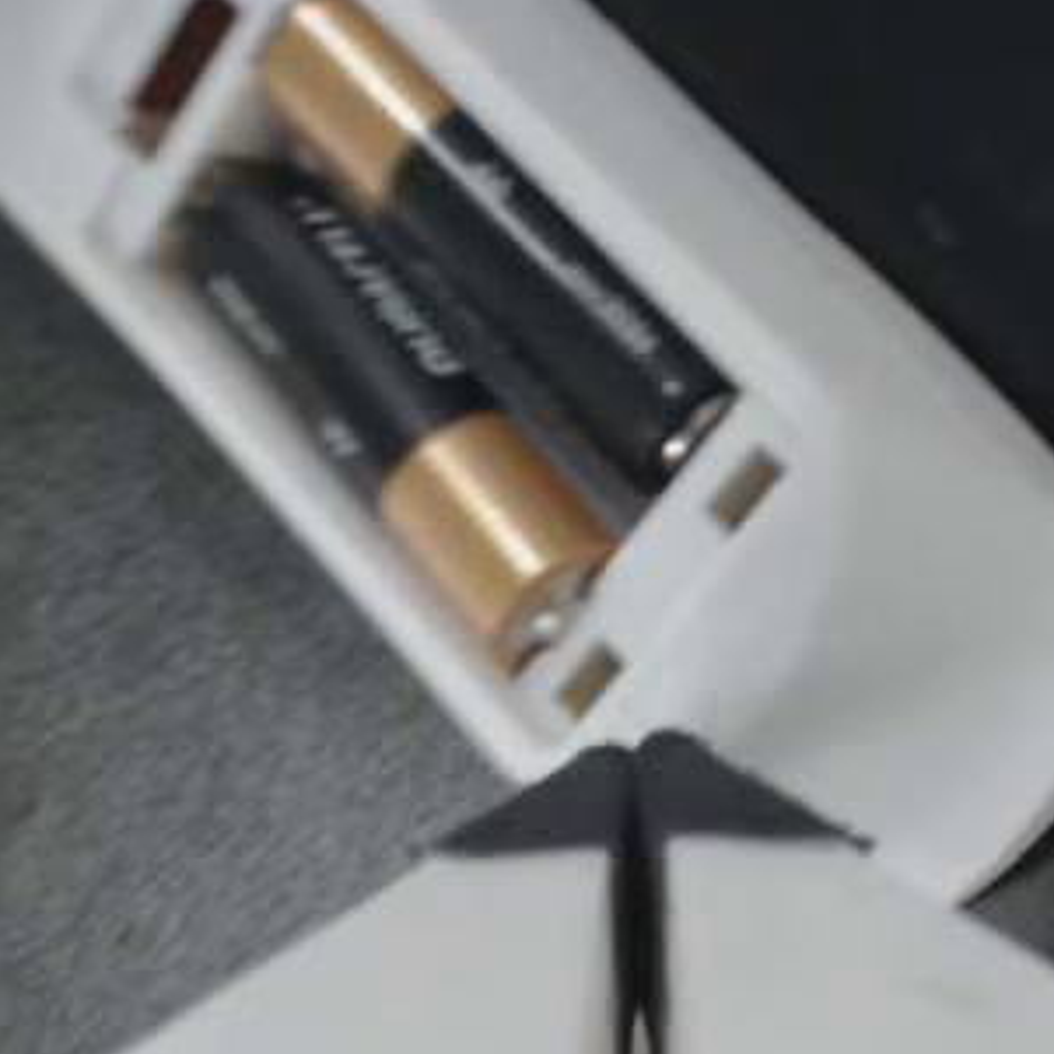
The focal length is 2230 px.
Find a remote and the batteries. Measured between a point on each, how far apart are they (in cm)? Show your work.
Remote: at (954, 625), depth ≈ 16.3 cm
Batteries: at (428, 330), depth ≈ 17.6 cm
Gap across the image ≈ 4.6 cm
Depth gap = 17.6 − 16.3 = 1.3 cm
Distance = √(gap across the image² + depth gap²) = √(4.6² + 1.3²) = 4.8 cm
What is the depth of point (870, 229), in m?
0.180
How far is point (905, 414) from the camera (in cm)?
15.9
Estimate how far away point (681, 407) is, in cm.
16.6
